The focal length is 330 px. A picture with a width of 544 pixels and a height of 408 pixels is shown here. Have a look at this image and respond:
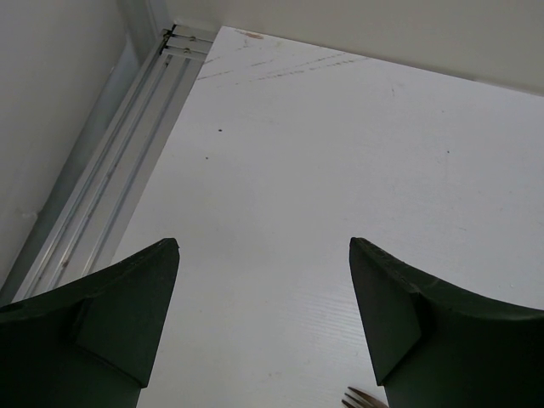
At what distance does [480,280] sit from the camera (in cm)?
38.4

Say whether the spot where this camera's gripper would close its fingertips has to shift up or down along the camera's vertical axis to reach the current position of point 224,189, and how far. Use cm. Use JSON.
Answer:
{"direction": "up", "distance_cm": 4.0}

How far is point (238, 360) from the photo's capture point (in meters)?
0.33

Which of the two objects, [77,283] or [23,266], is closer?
[77,283]

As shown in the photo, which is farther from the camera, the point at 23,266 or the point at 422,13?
the point at 422,13

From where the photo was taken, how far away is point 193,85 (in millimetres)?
501

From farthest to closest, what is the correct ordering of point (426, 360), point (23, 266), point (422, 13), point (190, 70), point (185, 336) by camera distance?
point (190, 70), point (422, 13), point (23, 266), point (185, 336), point (426, 360)

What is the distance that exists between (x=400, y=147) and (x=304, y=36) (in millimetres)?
239

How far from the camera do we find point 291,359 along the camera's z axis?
33.4 centimetres

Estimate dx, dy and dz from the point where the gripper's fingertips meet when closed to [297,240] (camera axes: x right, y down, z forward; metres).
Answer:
(0.032, 0.021, 0.241)

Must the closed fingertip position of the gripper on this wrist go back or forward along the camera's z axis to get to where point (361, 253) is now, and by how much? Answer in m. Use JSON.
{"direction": "back", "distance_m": 0.024}

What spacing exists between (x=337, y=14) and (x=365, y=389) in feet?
1.61

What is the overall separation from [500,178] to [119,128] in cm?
54.1

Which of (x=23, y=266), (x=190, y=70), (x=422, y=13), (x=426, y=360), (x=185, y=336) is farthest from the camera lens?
(x=190, y=70)

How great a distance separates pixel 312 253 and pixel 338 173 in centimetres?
11.7

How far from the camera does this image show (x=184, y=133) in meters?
0.45

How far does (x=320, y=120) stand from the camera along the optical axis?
47.2 centimetres

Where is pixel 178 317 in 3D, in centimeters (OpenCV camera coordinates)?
(-9.9, 11.3, 34.4)

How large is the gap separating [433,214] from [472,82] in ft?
0.87

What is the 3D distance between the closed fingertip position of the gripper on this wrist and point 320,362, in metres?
0.24

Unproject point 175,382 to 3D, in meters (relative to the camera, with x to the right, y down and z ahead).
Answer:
(-0.095, 0.167, 0.318)

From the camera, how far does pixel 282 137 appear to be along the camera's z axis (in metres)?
0.46

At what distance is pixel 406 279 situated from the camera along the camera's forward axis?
9.2 cm

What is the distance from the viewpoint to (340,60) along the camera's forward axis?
1.731 ft

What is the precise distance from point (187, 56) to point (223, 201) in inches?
10.97

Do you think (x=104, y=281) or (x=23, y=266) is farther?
(x=23, y=266)

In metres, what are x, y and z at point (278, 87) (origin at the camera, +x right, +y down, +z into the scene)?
(0.006, -0.181, 0.494)
